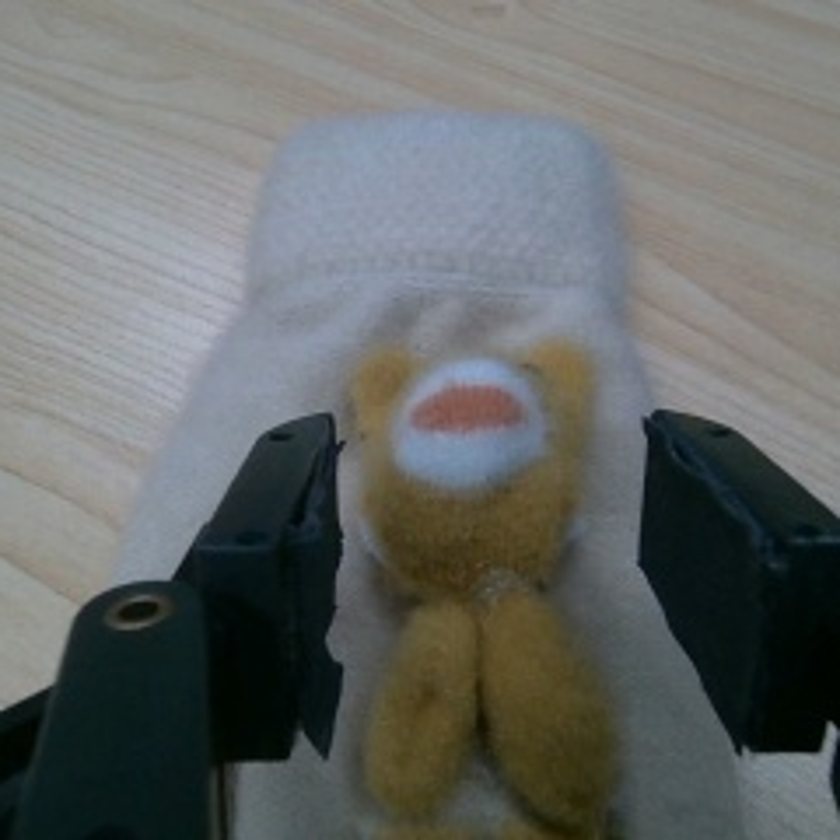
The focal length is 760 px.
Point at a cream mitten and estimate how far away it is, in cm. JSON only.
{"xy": [439, 250], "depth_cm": 14.9}
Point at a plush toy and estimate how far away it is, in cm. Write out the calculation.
Pixel: (474, 425)
Endpoints: (475, 358), (490, 760)
Span in the image = √((490 − 475)² + (760 − 358)²) = 402 px
Physical span ≈ 5.9 cm
Depth = focal length × physical span ÷ span in the image = 760 × 5.9 ÷ 402 = 11.2 cm
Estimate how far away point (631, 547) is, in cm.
11.7
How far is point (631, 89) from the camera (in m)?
0.196
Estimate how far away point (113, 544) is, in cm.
13.4
